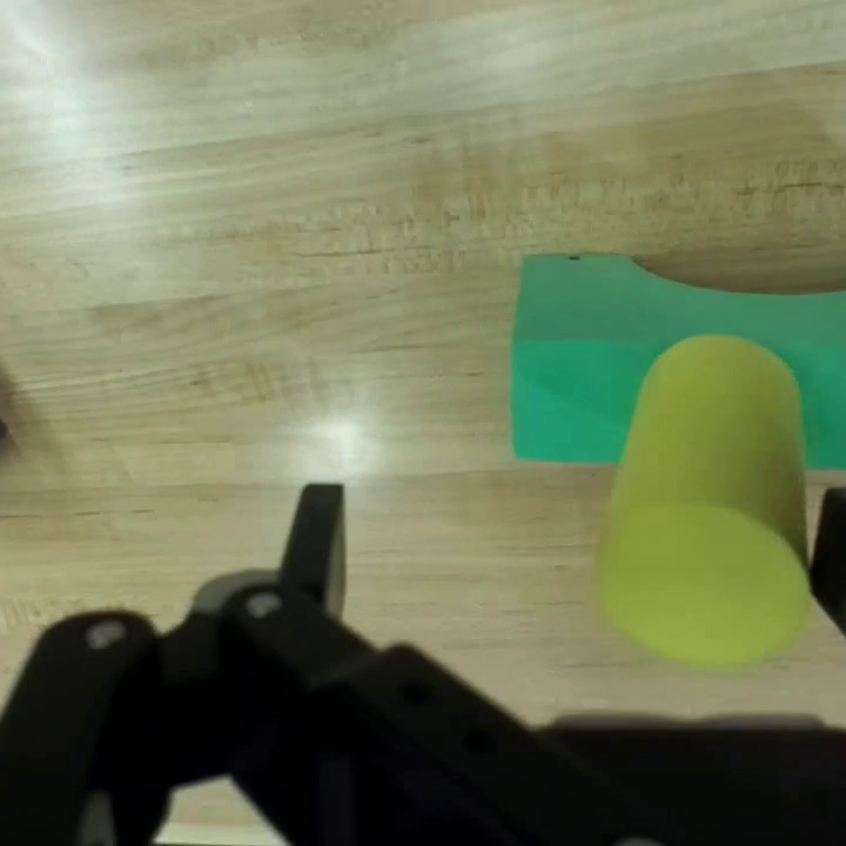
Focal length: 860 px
If arms enter from the left and right edges of the photo and the nearer arm always does the grasp, should the left arm take the yellow cylinder at <702, 585>?
=> no
If an object sitting exactly at the photo's centre swapped places with the yellow cylinder at <702, 585>, which way would that object move, left or right?
=> right
